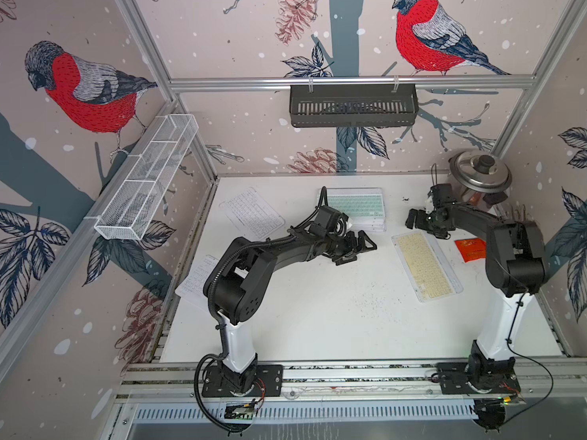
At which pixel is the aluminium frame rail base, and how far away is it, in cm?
(576, 380), 76.1 cm
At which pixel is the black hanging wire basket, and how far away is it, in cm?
(337, 109), 106.7 cm
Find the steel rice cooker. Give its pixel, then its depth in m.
(478, 173), 0.966 m
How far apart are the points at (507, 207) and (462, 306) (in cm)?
46.8
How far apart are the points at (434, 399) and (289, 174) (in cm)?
93.8
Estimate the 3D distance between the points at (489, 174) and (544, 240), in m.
0.269
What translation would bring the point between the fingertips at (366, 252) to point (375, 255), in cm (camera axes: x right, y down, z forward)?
3.7, 2.3, 8.0
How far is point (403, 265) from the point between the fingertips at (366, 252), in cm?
15.3
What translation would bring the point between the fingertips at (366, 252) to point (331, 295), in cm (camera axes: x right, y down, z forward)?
-11.2, 13.2, -0.7
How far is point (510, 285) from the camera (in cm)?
54.6
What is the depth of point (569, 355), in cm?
83.1
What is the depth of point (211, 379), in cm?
74.7
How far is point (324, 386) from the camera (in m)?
0.746
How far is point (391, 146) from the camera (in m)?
1.179
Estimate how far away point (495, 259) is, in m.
0.561
